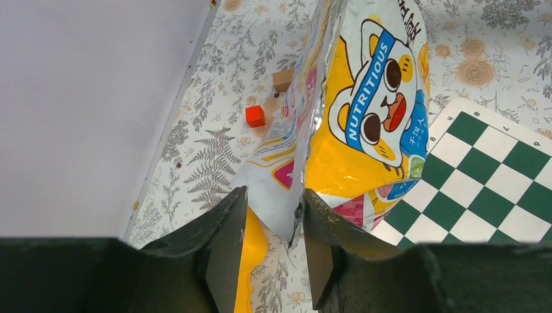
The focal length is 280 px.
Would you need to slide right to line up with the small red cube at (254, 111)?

no

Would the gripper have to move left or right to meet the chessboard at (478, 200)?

Right, as far as I can tell.

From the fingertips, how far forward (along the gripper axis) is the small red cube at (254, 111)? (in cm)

About 26.3 cm, forward only.

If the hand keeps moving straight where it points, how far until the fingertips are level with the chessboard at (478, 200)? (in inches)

Looks like 4.0 in.

